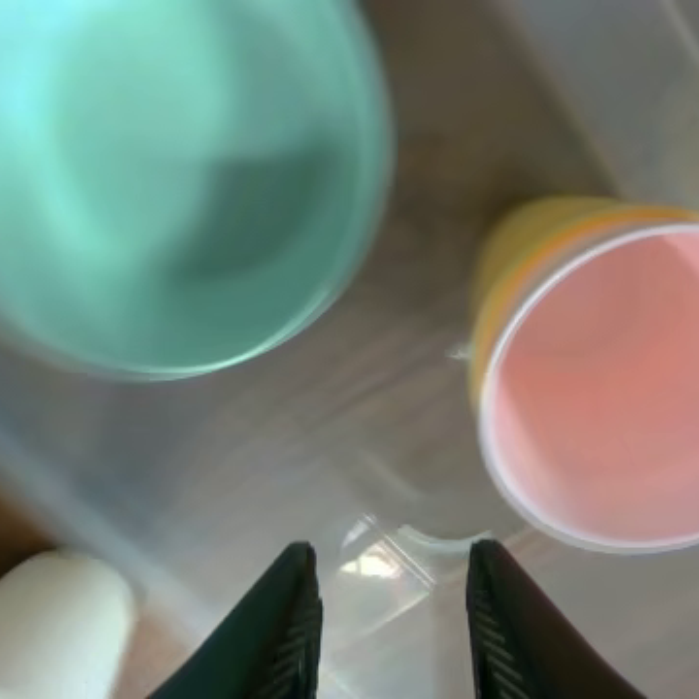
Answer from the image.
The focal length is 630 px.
Measured sideways from the fingers, the position of the container at (628, 98) is 79 mm right.
The along-axis distance from the fingertips to the container at (628, 98) works out to 165 mm.
